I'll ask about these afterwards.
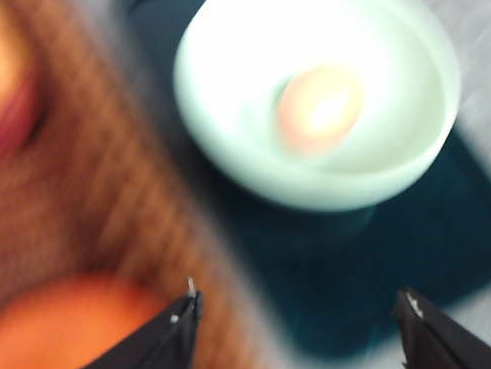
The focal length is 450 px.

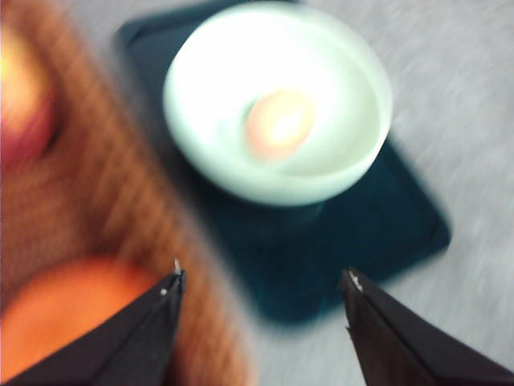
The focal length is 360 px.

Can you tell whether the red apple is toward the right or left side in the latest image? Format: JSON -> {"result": "left"}
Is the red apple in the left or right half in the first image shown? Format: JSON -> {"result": "left"}
